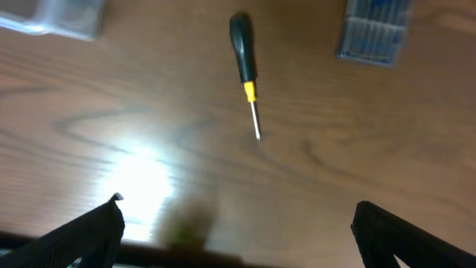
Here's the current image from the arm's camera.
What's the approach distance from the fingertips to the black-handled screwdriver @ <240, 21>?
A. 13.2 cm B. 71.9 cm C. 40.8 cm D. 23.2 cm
D. 23.2 cm

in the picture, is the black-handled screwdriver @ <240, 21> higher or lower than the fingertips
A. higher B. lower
A. higher

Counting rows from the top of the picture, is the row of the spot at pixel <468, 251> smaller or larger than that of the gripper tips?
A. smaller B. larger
B. larger

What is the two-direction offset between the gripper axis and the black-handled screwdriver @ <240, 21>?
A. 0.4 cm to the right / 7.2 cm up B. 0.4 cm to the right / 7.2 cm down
A. 0.4 cm to the right / 7.2 cm up

